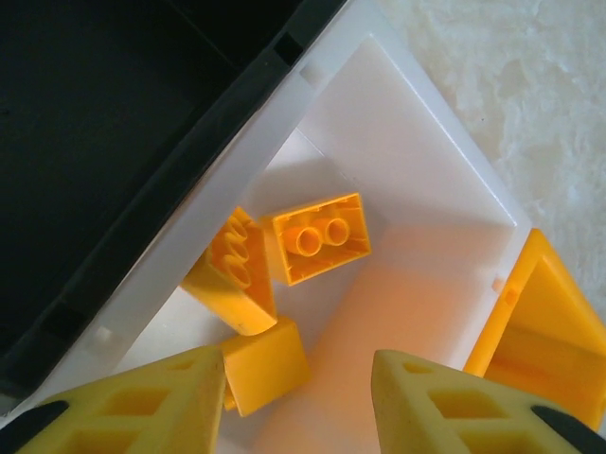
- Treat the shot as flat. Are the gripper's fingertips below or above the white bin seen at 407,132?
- In the shot, the gripper's fingertips are below the white bin seen at 407,132.
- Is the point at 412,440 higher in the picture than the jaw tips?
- No.
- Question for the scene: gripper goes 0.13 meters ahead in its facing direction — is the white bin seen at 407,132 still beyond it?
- No.
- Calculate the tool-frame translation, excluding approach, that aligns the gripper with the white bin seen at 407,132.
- Move 0.043 meters right and 0.041 meters up.
